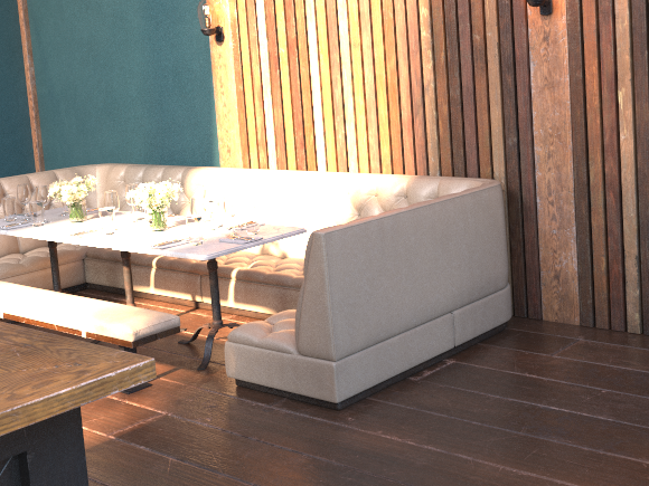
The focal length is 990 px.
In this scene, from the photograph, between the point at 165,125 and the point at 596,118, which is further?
the point at 165,125

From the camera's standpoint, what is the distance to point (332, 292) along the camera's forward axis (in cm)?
459

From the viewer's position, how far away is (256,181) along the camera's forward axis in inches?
275

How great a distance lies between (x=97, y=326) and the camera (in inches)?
202

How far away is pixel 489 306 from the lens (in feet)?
18.2

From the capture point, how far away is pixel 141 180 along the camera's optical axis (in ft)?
26.0

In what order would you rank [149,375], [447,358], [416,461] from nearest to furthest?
[149,375] < [416,461] < [447,358]

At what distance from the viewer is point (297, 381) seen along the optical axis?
189 inches

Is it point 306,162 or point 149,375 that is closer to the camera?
point 149,375

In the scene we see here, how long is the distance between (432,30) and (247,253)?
206 centimetres

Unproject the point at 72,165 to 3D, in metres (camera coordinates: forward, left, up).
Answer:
(8.99, 2.26, 0.70)

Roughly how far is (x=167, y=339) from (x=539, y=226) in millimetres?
2346

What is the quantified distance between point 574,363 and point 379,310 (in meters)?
1.08

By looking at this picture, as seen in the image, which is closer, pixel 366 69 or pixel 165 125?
pixel 366 69

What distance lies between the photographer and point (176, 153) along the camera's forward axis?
7974mm

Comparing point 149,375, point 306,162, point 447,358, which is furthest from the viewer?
point 306,162

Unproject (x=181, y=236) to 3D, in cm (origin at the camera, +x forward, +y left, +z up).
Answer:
(575, 82, 4)

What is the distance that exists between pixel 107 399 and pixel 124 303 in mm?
2027

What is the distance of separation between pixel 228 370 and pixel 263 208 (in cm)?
198

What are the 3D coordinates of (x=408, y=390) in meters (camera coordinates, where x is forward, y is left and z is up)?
(4.90, -0.42, -0.72)

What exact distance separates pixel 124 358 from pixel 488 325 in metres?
3.48

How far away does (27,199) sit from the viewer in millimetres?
6741

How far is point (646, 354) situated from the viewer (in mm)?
5122
